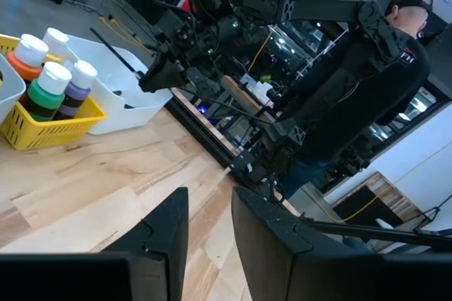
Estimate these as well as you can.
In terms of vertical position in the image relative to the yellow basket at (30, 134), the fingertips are further down.
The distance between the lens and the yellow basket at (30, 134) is 27.8 cm.
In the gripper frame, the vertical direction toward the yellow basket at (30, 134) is down.
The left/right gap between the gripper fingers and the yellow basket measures 17.4 cm left.
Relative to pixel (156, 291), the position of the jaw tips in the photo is higher.
